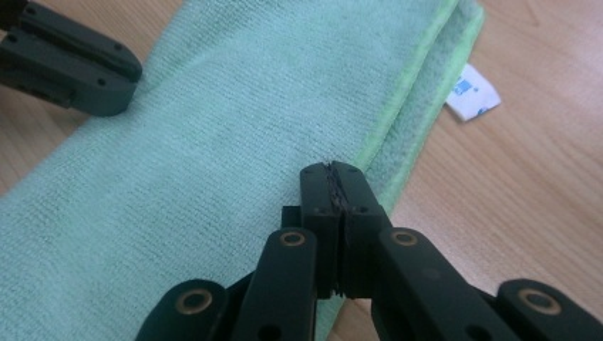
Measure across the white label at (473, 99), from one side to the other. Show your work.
True size ≈ 1.7 cm
Edges: (457, 83), (485, 111)
Size in the image = √((485 − 457)² + (111 − 83)²) = 40 px
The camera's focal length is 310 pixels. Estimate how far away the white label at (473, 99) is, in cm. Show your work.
Distance = focal length × true size / size in the image = 310 × 1.7 / 40 = 13.2 cm
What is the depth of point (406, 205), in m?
0.116
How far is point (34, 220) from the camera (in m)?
0.101
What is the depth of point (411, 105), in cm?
11.6
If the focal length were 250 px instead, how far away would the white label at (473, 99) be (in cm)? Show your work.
Distance = focal length × true size / size in the image = 250 × 1.7 / 40 = 10.6 cm
